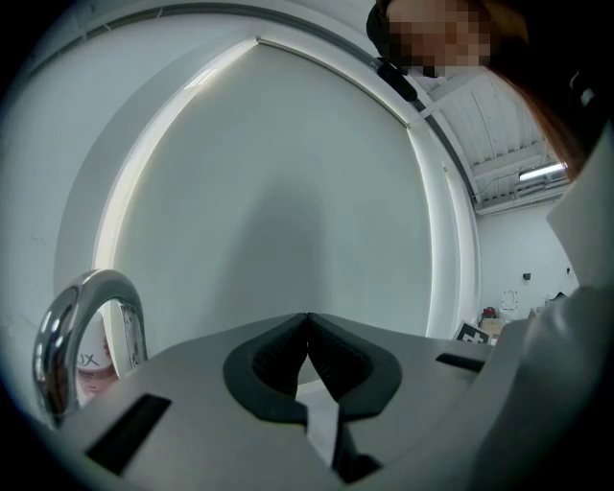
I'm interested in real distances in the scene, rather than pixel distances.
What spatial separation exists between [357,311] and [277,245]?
37.7cm

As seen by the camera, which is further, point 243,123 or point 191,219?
point 243,123

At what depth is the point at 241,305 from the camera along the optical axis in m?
0.34

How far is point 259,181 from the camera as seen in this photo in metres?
0.40

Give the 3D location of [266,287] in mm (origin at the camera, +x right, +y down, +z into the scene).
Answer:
(-110, 114, 370)

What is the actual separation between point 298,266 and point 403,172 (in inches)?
39.15

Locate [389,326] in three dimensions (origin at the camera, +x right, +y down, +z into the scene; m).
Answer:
(0.391, 0.389, 0.580)

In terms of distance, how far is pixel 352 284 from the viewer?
1.641 feet

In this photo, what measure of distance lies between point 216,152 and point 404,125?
184.7 cm

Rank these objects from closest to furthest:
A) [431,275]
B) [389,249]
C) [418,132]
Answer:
[389,249] < [431,275] < [418,132]

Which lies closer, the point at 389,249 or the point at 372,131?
the point at 389,249

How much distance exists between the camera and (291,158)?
0.46 meters

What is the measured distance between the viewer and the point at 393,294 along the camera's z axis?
60.9 centimetres

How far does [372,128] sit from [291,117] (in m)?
0.63

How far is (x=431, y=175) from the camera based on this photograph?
97.6 centimetres

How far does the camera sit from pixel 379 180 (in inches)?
26.54

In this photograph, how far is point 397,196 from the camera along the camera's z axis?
741 mm
